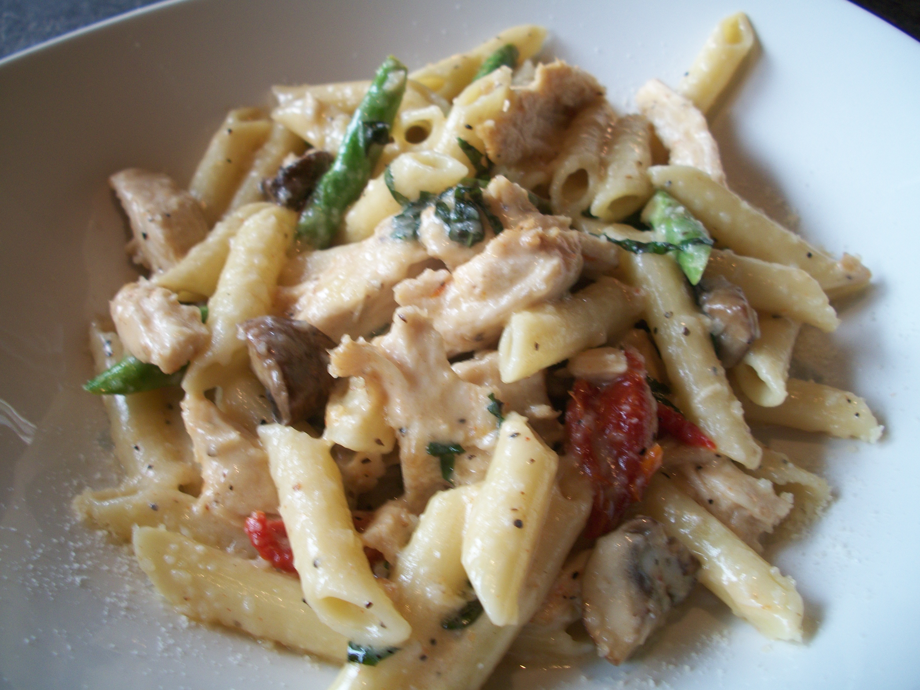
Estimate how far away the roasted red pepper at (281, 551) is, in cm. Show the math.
Endpoints: (243, 525), (387, 573)
Physical size ≈ 2.8 cm
Size in pixels = sqrt((387 - 243)^2 + (573 - 525)^2) = 152 px
Focal length ≈ 930 px
Depth = focal length * physical size / size in pixels = 930 * 2.8 / 152 = 17.1 cm
